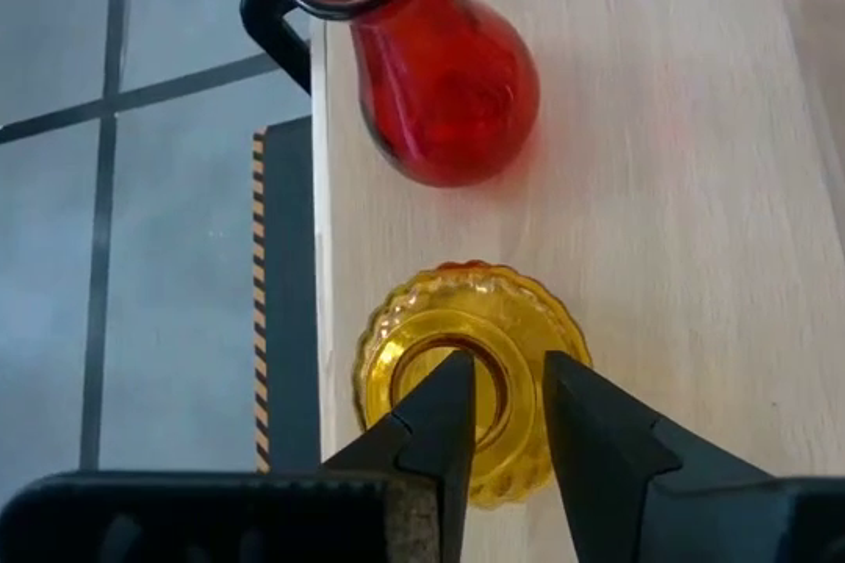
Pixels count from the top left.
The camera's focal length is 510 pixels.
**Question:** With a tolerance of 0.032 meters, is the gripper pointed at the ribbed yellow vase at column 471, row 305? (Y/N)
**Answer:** Y

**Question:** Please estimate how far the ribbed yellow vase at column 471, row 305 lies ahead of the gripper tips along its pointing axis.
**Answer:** Close to 0.5 inches.

